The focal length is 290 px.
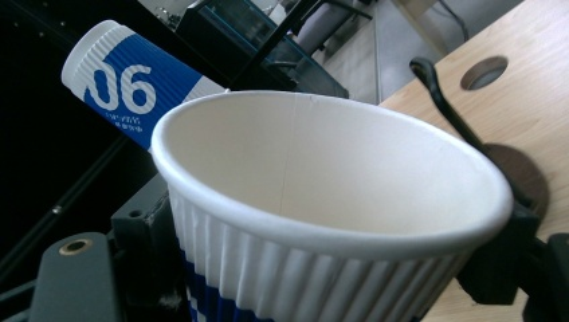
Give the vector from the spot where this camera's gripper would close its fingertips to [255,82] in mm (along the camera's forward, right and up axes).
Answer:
(1353, -149, 399)

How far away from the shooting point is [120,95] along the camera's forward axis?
18.8 cm

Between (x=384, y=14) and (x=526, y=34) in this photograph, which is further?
(x=384, y=14)

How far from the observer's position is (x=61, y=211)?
100.2cm

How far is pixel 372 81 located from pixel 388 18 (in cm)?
90.1

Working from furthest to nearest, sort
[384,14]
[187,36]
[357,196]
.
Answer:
[384,14] > [187,36] > [357,196]

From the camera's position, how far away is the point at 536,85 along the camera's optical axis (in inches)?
10.56

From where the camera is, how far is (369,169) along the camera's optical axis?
9.6 cm

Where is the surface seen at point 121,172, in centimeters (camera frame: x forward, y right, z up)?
(119.9, -66.9, -4.9)

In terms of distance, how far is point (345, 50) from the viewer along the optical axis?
3.02 metres

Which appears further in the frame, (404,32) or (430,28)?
(404,32)

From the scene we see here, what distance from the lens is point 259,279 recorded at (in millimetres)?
50

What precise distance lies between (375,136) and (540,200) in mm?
185

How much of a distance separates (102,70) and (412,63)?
0.21 metres

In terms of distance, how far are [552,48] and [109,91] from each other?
385mm

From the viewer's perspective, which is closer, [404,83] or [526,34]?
[526,34]

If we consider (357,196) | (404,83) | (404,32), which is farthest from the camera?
(404,32)

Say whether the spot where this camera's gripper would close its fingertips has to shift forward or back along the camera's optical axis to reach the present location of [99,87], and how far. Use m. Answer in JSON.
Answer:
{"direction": "forward", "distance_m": 0.074}

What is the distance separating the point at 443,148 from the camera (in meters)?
0.08

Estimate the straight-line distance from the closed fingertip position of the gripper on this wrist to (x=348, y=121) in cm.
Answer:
2.7

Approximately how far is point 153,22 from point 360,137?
1.53 metres

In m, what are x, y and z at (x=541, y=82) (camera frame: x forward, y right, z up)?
(0.266, 0.237, 0.072)

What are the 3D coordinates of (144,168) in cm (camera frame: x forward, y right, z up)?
(126.7, -60.7, -3.4)

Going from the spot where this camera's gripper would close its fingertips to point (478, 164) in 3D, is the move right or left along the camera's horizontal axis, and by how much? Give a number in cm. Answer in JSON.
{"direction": "right", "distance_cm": 4.0}

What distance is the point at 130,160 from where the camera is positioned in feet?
4.08

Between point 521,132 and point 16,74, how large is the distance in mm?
1619

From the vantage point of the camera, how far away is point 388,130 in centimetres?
9.4
